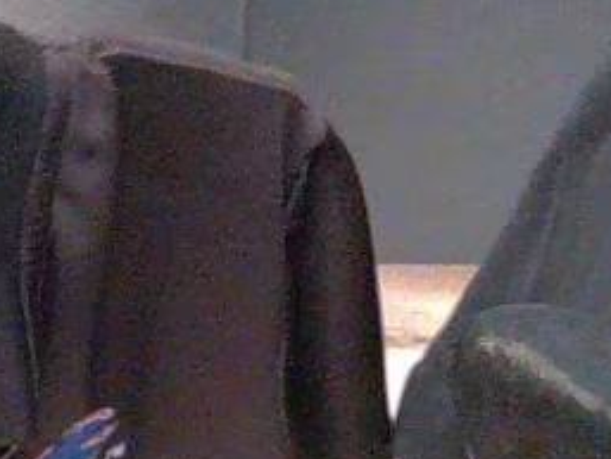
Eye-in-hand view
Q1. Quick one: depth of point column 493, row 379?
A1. The estimated depth of point column 493, row 379 from the camera is 9.6cm.

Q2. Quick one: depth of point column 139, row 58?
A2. Point column 139, row 58 appears at a camera distance of 28.0cm.

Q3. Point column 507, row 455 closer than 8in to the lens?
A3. yes

